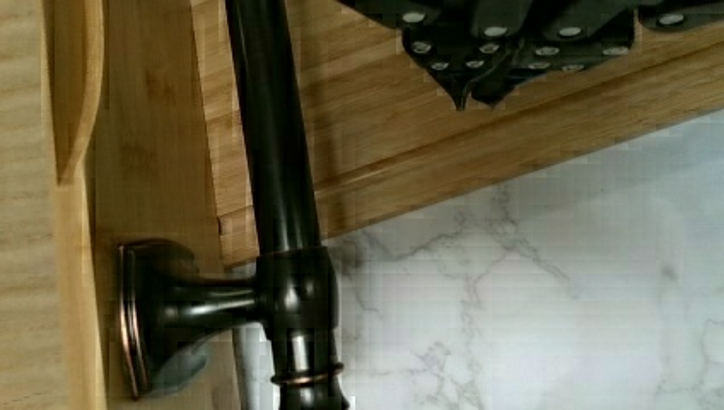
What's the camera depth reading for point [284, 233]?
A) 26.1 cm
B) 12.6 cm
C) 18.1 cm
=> C) 18.1 cm
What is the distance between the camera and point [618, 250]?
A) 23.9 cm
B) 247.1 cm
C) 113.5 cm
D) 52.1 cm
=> A) 23.9 cm
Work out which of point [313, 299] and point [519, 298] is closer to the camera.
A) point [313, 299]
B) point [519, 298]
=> A) point [313, 299]
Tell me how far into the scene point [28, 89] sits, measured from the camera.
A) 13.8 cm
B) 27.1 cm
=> B) 27.1 cm
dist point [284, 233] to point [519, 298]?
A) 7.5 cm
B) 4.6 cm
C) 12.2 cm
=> C) 12.2 cm
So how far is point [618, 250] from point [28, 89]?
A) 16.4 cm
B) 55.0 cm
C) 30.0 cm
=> C) 30.0 cm
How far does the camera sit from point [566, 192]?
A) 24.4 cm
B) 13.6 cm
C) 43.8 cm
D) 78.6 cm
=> A) 24.4 cm
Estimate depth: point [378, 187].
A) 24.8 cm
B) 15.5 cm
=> A) 24.8 cm
